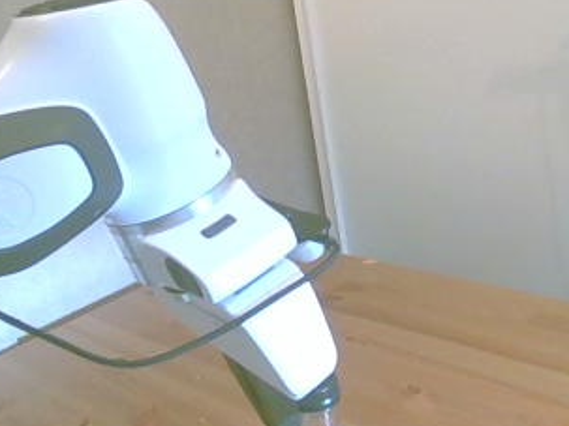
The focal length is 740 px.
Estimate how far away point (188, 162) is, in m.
0.44
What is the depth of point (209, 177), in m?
0.45
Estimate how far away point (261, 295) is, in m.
0.42
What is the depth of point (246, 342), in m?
0.45
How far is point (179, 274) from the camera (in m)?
0.43
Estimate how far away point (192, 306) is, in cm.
51.4
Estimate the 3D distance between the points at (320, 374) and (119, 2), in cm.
24.2
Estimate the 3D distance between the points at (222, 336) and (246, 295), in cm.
8.5
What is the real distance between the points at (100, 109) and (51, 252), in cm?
8.1
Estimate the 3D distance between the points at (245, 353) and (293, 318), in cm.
6.3
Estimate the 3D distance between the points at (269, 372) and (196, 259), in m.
0.09
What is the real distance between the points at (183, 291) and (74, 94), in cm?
14.7
